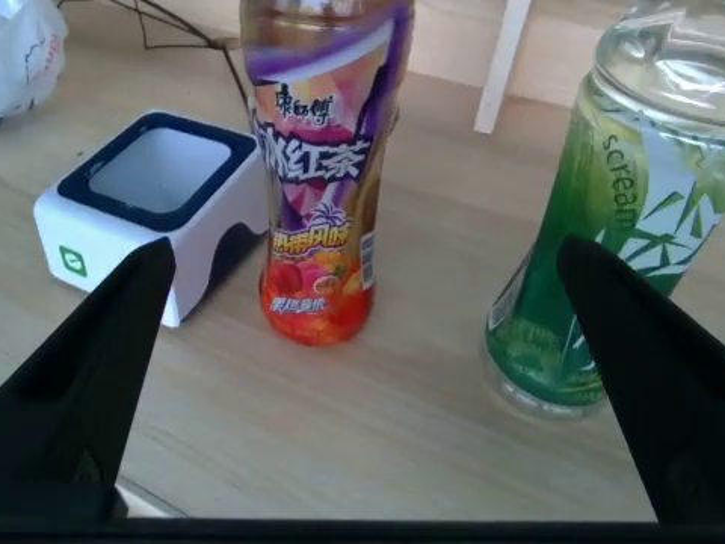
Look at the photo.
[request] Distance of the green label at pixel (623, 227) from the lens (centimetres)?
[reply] 16.6 cm
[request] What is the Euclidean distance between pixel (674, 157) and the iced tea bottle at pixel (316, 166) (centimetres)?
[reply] 11.4 cm
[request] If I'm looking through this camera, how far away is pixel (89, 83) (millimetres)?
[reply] 493 mm
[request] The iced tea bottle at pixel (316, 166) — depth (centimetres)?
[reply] 18.8 cm
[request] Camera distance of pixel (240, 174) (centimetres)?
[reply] 27.6 cm
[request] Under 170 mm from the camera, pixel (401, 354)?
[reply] no
